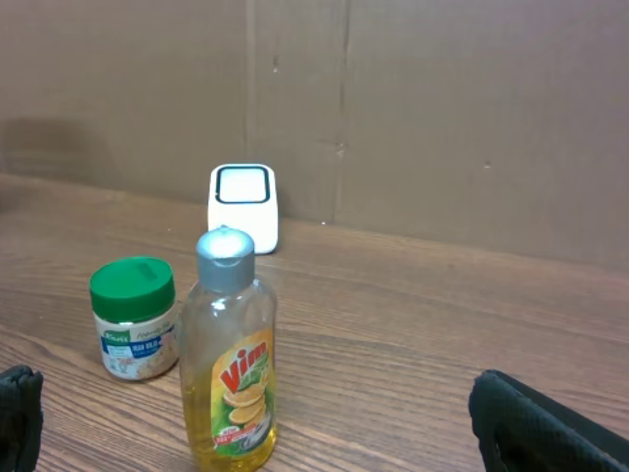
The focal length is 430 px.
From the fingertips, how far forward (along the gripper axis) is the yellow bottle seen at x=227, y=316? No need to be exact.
117 mm along the approach axis.
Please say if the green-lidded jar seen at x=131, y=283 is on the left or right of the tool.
Left for the green-lidded jar seen at x=131, y=283.
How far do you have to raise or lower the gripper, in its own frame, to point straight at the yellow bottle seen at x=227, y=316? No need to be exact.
The TCP, moving up or down in the tool frame to center on the yellow bottle seen at x=227, y=316, needs to go 64 mm down.
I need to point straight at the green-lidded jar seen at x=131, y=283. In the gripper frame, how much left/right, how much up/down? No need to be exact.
The gripper should go 109 mm to the left and 103 mm down.
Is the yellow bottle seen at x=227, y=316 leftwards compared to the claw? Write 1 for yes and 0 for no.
1
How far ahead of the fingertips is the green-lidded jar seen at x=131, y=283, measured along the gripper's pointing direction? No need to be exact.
About 215 mm, forward only.
